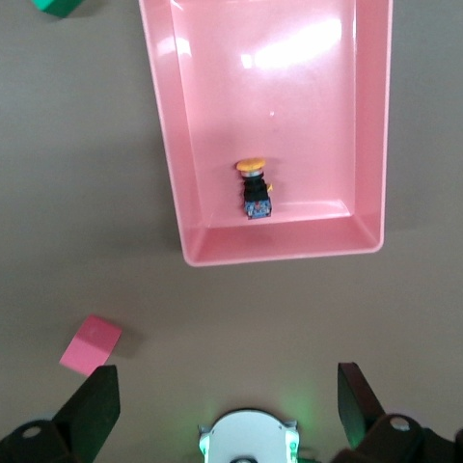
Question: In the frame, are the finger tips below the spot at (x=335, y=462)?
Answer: no

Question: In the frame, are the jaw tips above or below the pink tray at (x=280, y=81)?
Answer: below

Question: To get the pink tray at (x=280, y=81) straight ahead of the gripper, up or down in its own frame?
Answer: up

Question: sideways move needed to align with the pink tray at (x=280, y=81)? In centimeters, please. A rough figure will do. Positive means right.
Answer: 5

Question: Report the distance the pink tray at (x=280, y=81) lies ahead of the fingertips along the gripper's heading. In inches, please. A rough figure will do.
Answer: 13

